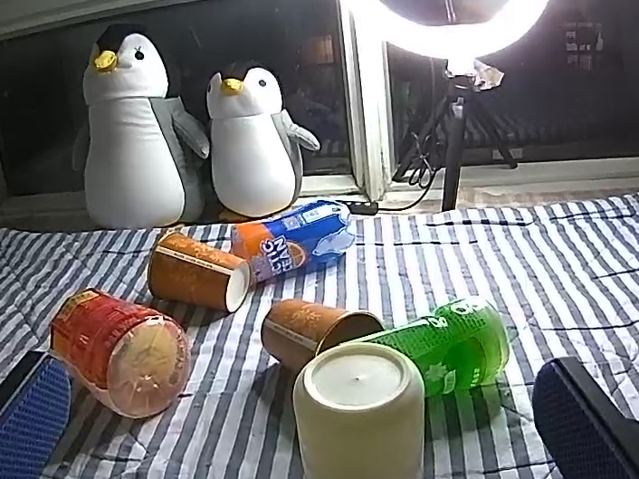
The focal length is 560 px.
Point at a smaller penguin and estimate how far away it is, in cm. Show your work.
Pixel: (256, 148)
Edges: (210, 145), (314, 137)
Apparent size = sqrt((314 - 210)^2 + (145 - 137)^2) = 104 px
Real size ≈ 14.7 cm
Depth = focal length * real size / apparent size = 560 * 14.7 / 104 = 79.2 cm
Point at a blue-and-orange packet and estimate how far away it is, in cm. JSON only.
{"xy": [292, 248], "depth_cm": 59.9}
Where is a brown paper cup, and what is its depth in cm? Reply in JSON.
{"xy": [310, 334], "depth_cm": 40.4}
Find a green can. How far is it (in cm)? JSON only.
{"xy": [446, 348], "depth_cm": 37.9}
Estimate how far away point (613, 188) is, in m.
0.771
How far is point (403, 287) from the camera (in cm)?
56.5
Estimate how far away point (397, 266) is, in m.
0.608
